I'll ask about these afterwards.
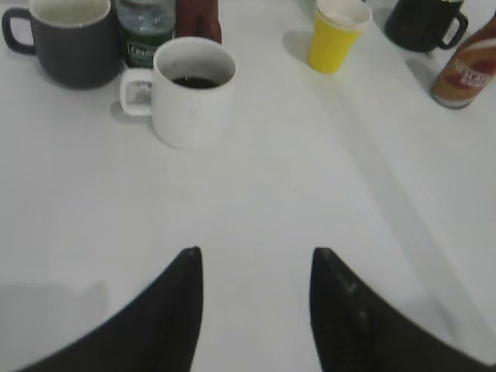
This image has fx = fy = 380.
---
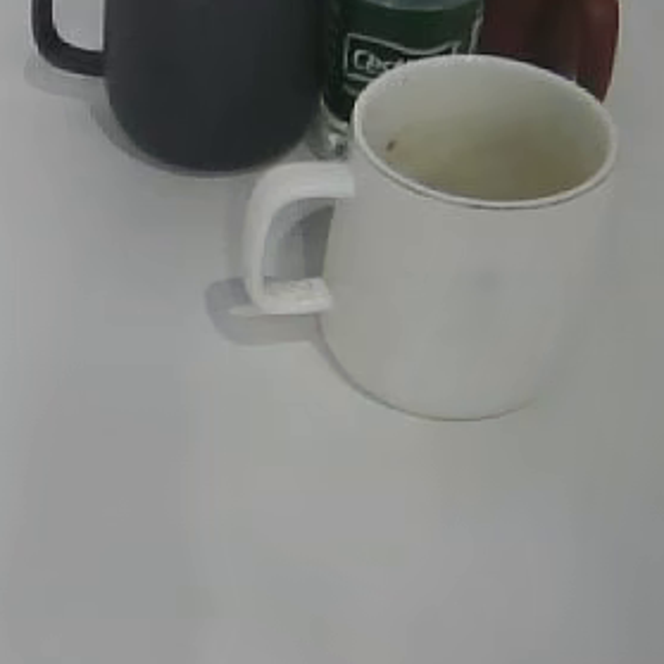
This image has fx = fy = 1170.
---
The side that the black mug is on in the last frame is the left.
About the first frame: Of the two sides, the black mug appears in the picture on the left.
